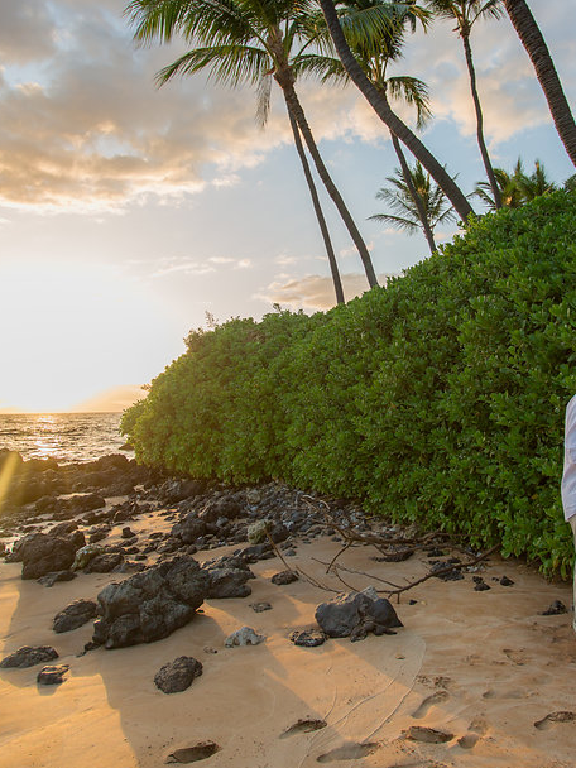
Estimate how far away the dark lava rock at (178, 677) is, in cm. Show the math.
Opposite edges: (156, 687), (201, 663)
True size: about 35.3 cm
Size in the image = sqrt((201 - 156)^2 + (687 - 663)^2) = 51 px
Focal length: about 610 px
Distance = focal length * true size / size in the image = 610 * 35.3 / 51 = 422.2 cm
